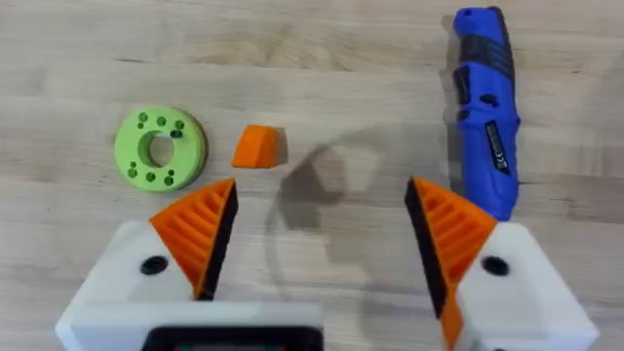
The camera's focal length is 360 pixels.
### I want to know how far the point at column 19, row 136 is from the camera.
388 mm

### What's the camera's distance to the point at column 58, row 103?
385 mm

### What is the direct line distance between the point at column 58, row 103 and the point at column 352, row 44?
321 mm

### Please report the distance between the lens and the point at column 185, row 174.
357 mm

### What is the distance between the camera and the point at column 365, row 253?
370 mm

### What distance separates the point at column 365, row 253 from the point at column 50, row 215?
343 mm

